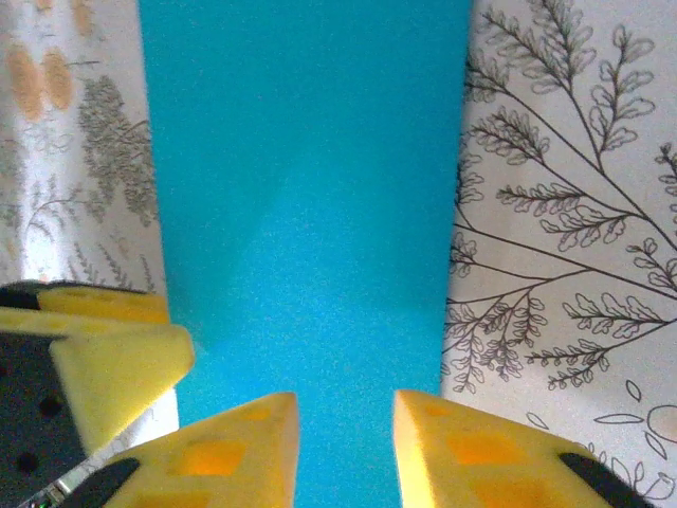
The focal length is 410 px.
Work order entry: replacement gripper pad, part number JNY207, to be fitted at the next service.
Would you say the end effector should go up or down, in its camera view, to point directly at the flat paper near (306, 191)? up
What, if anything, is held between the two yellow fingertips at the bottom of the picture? Nothing
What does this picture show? Yellow gripper fingers are seen over a plain blue strip lying between areas of white material printed with leafy plant drawings.
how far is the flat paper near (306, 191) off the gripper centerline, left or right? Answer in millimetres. left 11 millimeters
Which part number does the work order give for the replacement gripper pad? JNY207
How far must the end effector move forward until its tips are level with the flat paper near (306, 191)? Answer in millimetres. roughly 46 millimeters
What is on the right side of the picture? It is a white surface printed with dark line drawings of leafy branches.
